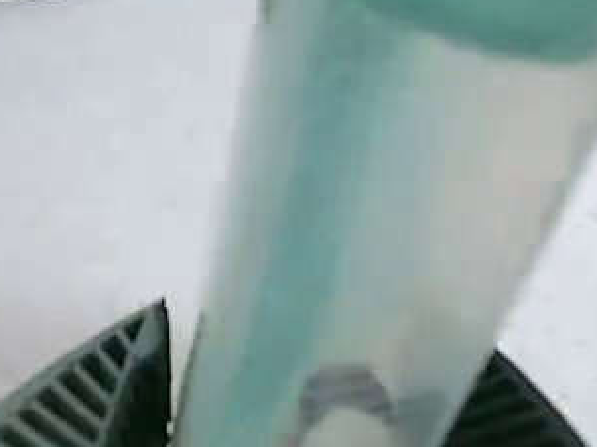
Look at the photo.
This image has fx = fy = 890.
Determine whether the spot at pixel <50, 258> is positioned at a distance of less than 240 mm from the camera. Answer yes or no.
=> No
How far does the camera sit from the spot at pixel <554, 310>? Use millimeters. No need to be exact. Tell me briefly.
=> The depth of the spot at pixel <554, 310> is 300 mm.
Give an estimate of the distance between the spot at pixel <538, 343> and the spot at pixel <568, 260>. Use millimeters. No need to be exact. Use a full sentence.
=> Measured point to point, the spot at pixel <538, 343> and the spot at pixel <568, 260> are 42 mm apart.
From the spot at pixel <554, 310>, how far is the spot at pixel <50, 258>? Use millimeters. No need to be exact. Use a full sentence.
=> In the real scene, the spot at pixel <554, 310> and the spot at pixel <50, 258> are separated by 171 mm, point to point.
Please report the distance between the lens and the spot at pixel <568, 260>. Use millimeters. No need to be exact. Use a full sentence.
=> From the lens, the spot at pixel <568, 260> is about 318 mm away.
